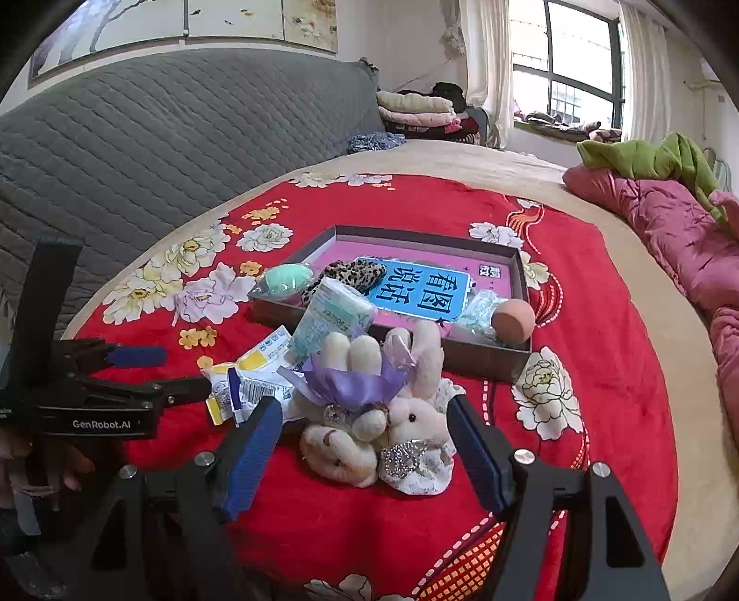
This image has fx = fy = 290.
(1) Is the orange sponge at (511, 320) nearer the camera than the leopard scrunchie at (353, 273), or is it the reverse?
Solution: Pretty sure it's the orange sponge.
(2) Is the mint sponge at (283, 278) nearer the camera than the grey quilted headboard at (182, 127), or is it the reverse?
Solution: Pretty sure it's the mint sponge.
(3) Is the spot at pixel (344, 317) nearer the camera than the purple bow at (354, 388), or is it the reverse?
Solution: Pretty sure it's the purple bow at (354, 388).
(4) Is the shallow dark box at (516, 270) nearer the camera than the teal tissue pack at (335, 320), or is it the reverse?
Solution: Pretty sure it's the teal tissue pack.
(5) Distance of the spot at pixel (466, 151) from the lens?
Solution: The camera is 132.2 centimeters from the spot at pixel (466, 151).
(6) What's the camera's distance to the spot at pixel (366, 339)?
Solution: 17.2 centimeters or so.
